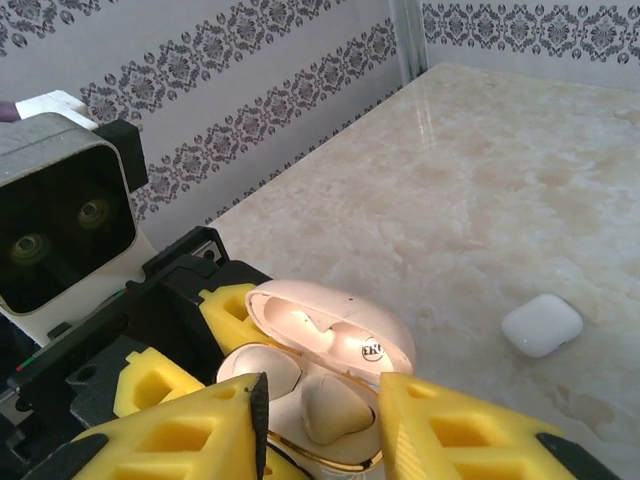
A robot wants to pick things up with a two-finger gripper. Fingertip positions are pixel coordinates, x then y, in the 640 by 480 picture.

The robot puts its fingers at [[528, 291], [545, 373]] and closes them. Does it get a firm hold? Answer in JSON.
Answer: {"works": true}

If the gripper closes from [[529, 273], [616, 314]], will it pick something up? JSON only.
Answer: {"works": false, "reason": "misses"}

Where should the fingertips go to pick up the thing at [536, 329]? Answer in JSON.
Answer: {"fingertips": [[515, 304], [570, 357]]}

